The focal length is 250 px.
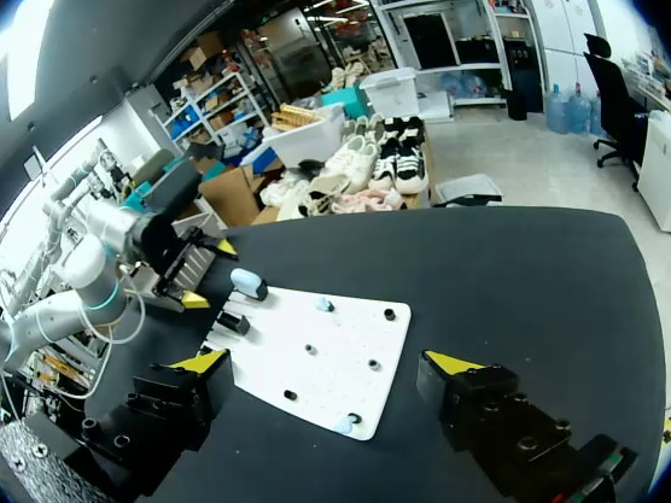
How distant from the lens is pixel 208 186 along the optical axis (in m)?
1.61

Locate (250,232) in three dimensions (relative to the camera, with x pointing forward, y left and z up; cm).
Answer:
(55.8, 19.3, 4.5)

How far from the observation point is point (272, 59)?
292.9cm

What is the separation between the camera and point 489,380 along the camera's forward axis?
6.5 cm

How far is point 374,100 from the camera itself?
46.63 inches

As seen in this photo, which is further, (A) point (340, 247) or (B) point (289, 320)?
(A) point (340, 247)

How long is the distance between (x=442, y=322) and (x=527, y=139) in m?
2.42

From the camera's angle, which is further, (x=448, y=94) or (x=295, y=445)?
(x=448, y=94)

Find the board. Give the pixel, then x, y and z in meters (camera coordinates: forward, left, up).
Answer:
(321, 367), at (0.268, 0.015, -0.132)

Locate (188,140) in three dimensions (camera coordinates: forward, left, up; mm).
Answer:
(4093, 2868, 2236)

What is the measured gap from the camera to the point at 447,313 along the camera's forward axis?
0.865 feet

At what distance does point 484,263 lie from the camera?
285mm

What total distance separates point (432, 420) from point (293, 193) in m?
0.97

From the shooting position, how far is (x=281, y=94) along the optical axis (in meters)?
3.24

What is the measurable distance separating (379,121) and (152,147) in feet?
16.52

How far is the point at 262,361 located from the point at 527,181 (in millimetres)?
1890

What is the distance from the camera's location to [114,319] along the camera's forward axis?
321mm

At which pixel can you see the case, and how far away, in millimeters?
(248, 285), 347 millimeters

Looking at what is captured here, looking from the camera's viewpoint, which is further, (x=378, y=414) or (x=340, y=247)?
(x=340, y=247)
